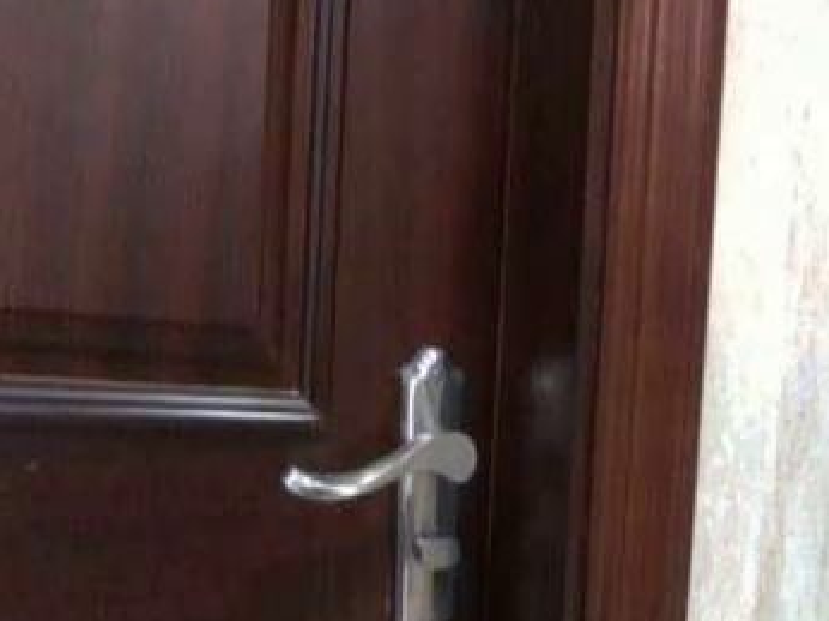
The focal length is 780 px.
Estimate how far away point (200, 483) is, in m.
0.458
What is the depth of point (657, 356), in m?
0.447
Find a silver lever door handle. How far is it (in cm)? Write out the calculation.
Pixel: (444, 454)
Edge pixels: (284, 484), (475, 453)
Apparent span = sqrt((475 - 284)^2 + (484 - 453)^2) = 193 px
Real span ≈ 11.7 cm
Distance from the camera = focal length * real span / apparent span = 780 * 11.7 / 193 = 47.3 cm
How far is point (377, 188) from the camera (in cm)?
49.2
